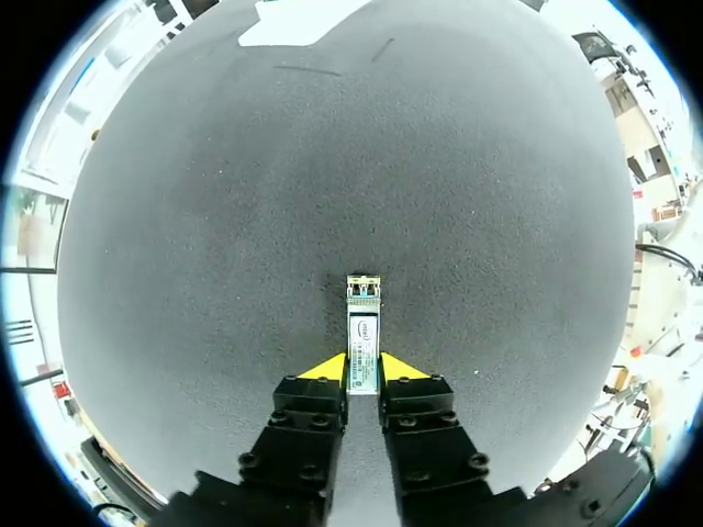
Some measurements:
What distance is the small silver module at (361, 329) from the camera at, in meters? 0.098
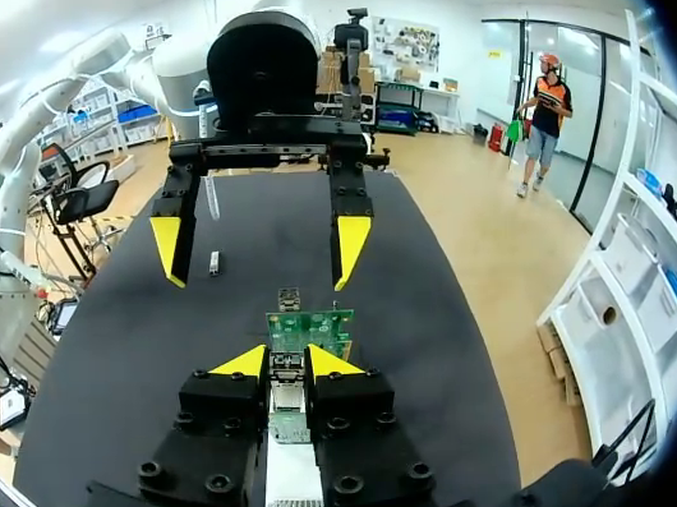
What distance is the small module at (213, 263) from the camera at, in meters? 0.418
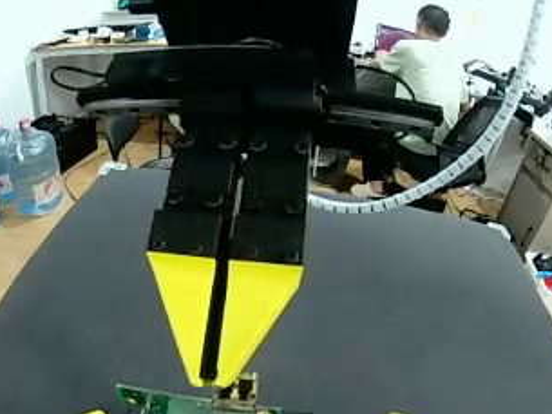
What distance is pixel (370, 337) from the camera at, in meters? 0.355
